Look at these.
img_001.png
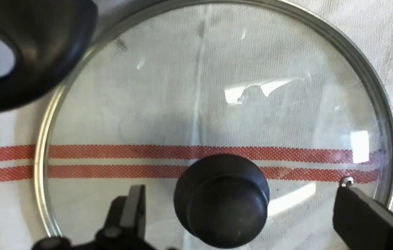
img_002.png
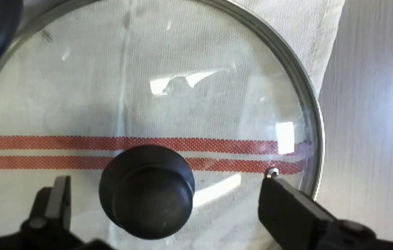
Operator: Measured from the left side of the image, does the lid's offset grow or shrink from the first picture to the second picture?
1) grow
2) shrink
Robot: 2) shrink
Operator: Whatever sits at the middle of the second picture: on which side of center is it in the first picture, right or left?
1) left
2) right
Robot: 2) right
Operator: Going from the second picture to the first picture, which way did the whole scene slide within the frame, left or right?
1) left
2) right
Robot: 2) right
